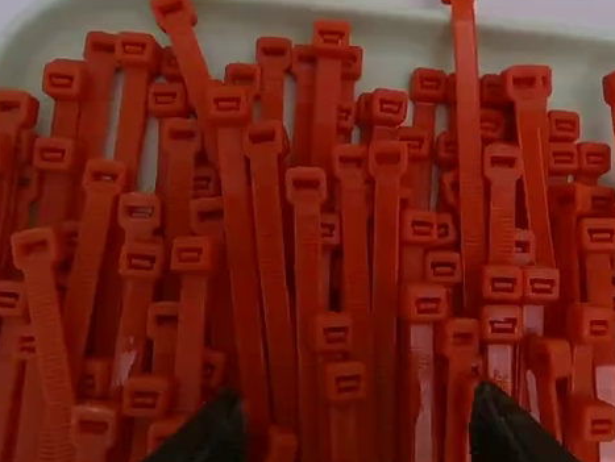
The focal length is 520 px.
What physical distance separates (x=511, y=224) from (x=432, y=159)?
2.7cm

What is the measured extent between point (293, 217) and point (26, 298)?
6.0 centimetres

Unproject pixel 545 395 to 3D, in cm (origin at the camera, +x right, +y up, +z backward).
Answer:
(5.1, -3.6, -10.6)

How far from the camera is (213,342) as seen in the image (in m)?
0.118

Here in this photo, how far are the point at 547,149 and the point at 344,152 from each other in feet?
0.172

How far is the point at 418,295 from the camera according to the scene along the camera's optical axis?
0.354 ft

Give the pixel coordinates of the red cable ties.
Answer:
[314, 236]

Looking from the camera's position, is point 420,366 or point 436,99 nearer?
point 420,366

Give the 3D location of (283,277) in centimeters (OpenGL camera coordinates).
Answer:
(-0.5, -1.0, -11.7)

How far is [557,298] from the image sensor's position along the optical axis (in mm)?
116

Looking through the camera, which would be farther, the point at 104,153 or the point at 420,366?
the point at 104,153

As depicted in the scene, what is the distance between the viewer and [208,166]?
12.8 centimetres

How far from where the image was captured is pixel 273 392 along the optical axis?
113 mm

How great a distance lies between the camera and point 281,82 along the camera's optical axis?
0.133 metres

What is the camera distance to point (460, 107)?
0.125 m

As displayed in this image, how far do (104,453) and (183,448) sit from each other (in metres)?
0.048

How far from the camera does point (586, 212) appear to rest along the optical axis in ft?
0.393

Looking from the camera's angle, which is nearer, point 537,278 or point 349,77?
point 537,278
